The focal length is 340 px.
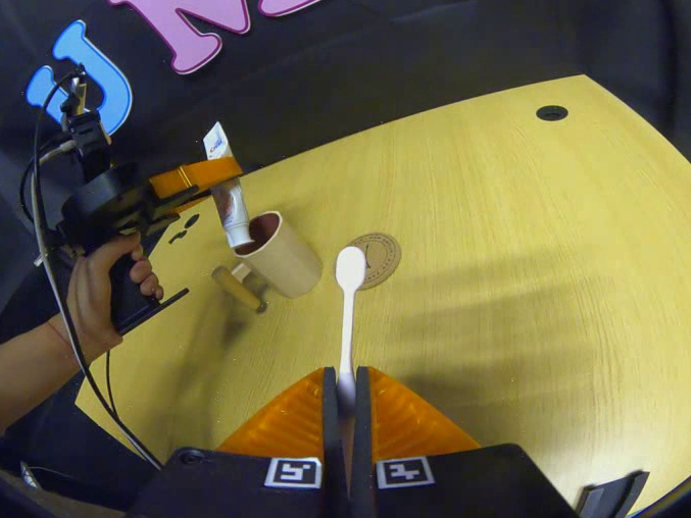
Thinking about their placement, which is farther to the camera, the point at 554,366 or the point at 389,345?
the point at 389,345

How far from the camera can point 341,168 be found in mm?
586

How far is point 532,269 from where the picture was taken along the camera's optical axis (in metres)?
0.275

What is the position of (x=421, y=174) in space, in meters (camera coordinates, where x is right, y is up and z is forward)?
(0.111, 0.138, 0.458)

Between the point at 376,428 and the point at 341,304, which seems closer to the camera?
the point at 376,428

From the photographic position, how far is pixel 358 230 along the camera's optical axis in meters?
0.441

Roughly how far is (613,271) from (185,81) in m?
0.747

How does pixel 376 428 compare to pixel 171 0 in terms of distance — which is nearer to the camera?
pixel 376 428

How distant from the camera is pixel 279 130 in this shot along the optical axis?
0.643 metres

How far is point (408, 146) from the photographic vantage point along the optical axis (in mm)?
527

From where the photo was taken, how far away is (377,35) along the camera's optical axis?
17.00 inches

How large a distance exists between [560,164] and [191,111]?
68.6cm

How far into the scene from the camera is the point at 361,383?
0.416ft

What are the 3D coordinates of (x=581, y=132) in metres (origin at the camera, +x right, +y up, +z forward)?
(0.334, 0.189, 0.340)

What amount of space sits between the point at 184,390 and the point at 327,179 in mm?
461

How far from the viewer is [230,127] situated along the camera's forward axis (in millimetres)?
633

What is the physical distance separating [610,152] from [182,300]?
2.375 feet

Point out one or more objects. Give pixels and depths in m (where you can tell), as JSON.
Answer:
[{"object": "coaster", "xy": [380, 257], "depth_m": 0.386}, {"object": "toothbrush", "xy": [348, 301]}, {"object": "cup", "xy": [282, 256], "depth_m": 0.369}]
